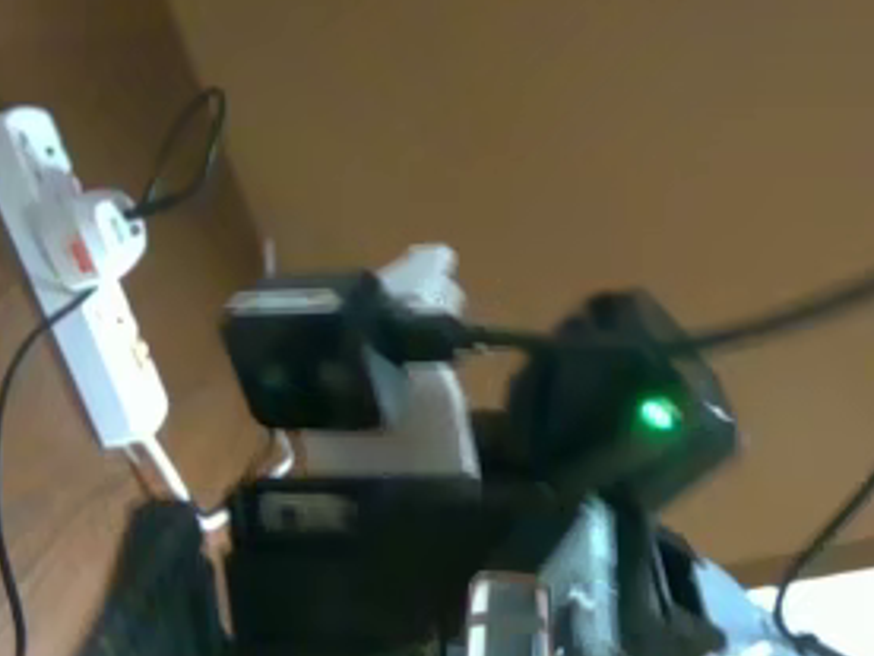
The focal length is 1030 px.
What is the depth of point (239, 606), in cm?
32.1
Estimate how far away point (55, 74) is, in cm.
68.7
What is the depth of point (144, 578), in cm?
27.6
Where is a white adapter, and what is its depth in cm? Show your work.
Pixel: (77, 236)
Edges: (23, 108), (157, 426)
Size in the image = sqrt((157 - 23)^2 + (426 - 108)^2) = 345 px
Physical size: about 20.3 cm
Depth = focal length * physical size / size in the image = 1030 * 20.3 / 345 = 60.6 cm
